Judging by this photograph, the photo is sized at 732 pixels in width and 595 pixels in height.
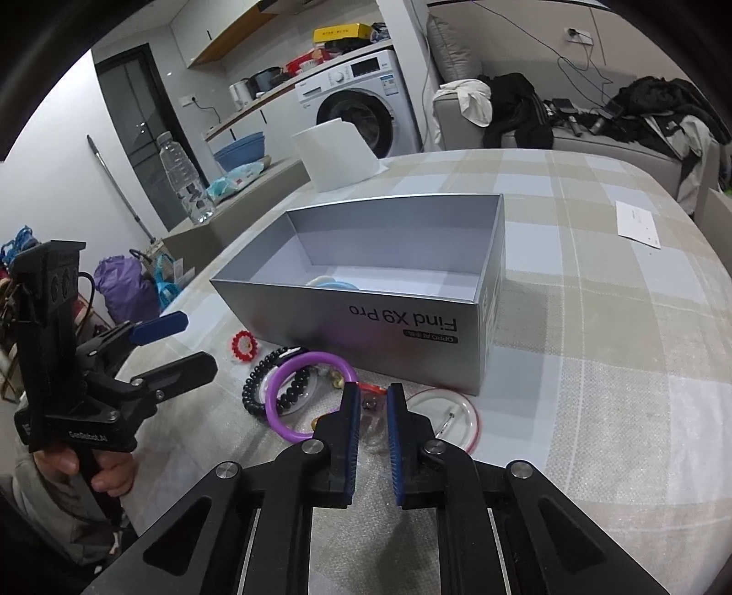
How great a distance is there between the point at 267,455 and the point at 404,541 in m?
0.090

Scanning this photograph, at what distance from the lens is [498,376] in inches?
5.40

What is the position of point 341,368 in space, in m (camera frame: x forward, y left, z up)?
(0.148, 0.018, -0.027)

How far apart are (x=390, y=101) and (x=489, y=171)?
3.676ft

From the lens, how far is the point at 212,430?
162 mm

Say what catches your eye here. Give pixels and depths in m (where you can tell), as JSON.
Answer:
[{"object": "grey cardboard box", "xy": [412, 321], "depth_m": 0.111}, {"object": "small clear ring", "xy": [368, 405]}]

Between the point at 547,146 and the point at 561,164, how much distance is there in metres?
0.716

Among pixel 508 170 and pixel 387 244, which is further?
pixel 508 170

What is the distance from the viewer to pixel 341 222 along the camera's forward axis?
216mm

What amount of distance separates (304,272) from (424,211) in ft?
0.439

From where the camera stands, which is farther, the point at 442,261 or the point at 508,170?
the point at 508,170

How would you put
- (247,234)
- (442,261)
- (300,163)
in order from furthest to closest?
(300,163)
(247,234)
(442,261)

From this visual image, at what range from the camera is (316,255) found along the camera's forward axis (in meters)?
0.258

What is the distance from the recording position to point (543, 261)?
0.614 feet

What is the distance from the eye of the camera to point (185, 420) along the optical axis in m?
0.174

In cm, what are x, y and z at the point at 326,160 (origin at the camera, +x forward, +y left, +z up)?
(41.8, 8.1, 26.5)

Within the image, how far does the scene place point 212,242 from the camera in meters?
0.469

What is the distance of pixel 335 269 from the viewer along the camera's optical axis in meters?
0.253
